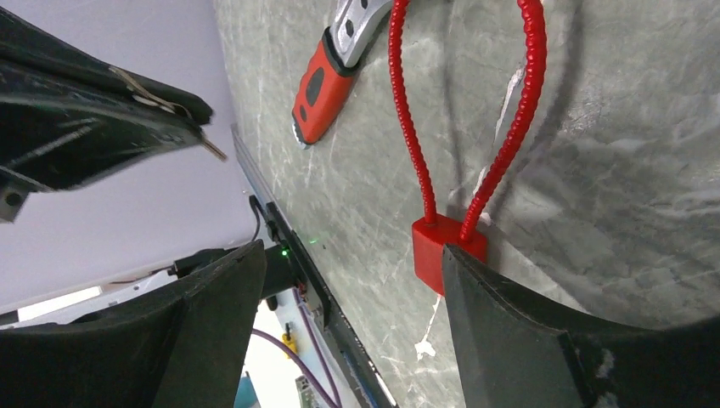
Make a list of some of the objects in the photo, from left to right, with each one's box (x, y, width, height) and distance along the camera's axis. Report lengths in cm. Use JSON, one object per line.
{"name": "red handled wrench", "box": [292, 0, 100, 148], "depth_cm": 22.2}
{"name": "red block with loop", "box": [412, 214, 75, 82], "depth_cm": 16.6}

